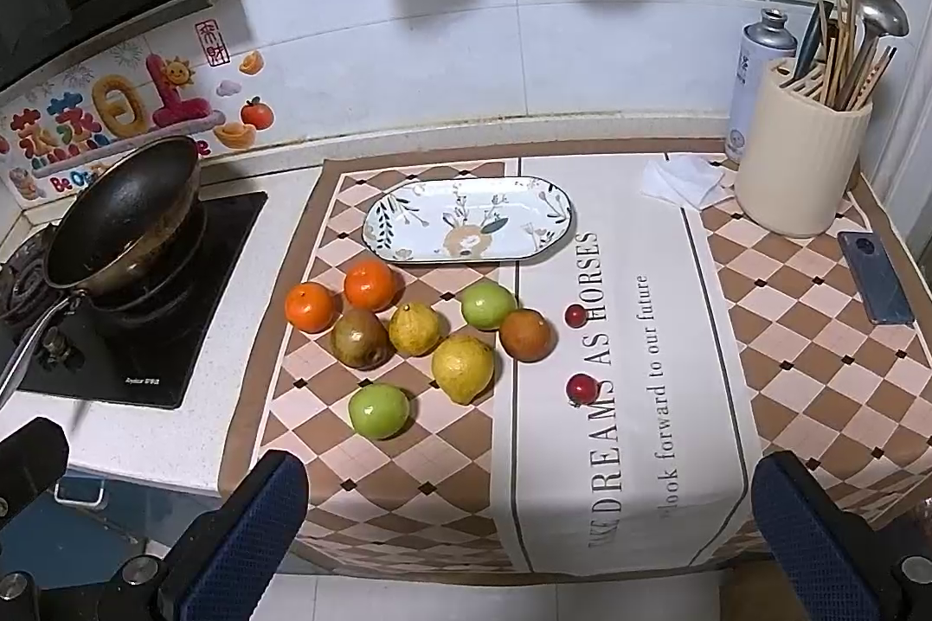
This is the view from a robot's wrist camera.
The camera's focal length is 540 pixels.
- If you measured both the lemon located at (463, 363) and the plate located at (453, 219), which would turn out narrower?
= lemon
- Measured from the camera's view, what's the offset of the lemon located at (463, 363) from the green apple located at (376, 406) in left/right, up/down and forward/back? Use cm. Count left and up and forward as positive.
= -9, 4, 2
- In the image, to move the green apple to the plate located at (453, 219), is the direction down or up?
= up
